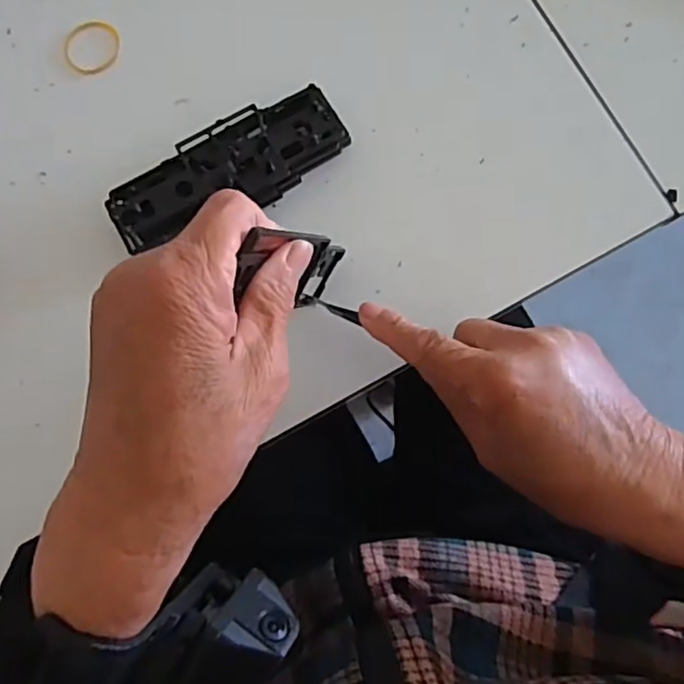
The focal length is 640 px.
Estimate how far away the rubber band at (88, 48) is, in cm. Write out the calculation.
Edge pixels: (62, 48), (121, 47)
Physical size ≈ 3.3 cm
Size in pixels = √((121 - 62)² + (48 - 47)²) = 59 px
Distance = focal length × physical size / size in pixels = 640 × 3.3 / 59 = 35.8 cm
